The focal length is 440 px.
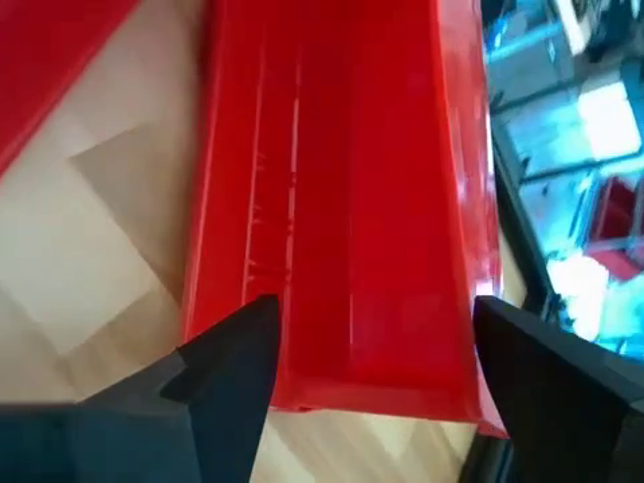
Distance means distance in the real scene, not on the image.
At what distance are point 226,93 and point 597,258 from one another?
371.6cm

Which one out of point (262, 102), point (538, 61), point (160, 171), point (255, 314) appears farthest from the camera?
point (538, 61)

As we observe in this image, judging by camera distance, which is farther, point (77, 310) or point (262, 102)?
point (262, 102)

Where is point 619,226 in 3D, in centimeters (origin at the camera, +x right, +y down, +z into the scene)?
(217.5, -11.4, 308.6)

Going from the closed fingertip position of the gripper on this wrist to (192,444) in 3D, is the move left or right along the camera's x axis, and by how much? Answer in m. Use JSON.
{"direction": "left", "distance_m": 0.032}

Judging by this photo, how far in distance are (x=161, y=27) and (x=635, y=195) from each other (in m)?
3.661

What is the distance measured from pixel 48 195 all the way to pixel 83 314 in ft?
0.131

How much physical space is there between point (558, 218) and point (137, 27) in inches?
142.91

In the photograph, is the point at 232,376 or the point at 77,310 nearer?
the point at 232,376

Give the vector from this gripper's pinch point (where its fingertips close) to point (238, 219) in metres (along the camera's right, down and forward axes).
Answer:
(-0.048, -0.027, 0.063)

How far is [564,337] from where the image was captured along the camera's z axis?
0.079 m

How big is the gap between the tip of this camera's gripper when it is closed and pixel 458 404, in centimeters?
3.1

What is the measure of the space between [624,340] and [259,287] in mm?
3954

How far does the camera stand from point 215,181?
16.8 cm

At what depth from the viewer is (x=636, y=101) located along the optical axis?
6.861 ft

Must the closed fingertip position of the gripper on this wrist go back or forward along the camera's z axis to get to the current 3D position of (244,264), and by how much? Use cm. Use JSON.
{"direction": "forward", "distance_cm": 6.1}

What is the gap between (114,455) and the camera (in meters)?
0.041

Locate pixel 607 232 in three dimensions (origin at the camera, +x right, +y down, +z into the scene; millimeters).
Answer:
(2117, -66, 3137)

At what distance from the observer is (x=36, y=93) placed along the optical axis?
0.455 ft

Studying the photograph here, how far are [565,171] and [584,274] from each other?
3.308 feet

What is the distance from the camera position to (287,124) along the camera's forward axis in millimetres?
199

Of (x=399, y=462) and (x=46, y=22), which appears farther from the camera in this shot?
(x=399, y=462)

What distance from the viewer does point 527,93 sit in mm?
2725

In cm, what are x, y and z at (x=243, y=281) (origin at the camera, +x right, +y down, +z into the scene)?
(-3.0, 1.5, 16.9)

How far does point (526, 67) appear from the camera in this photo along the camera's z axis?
268.0 centimetres

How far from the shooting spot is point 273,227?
7.21 inches

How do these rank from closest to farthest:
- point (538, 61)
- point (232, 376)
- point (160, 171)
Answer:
point (232, 376) < point (160, 171) < point (538, 61)
